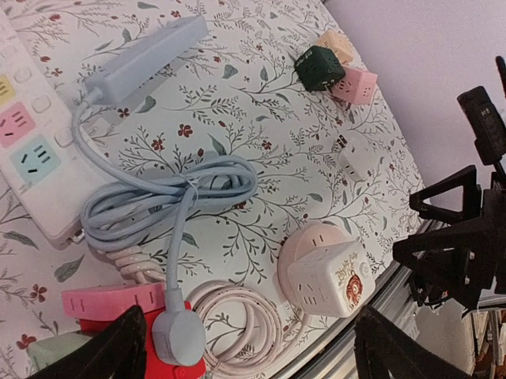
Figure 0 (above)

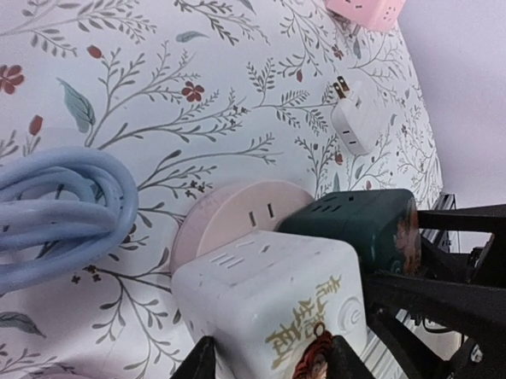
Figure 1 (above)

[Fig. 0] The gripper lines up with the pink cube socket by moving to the right.
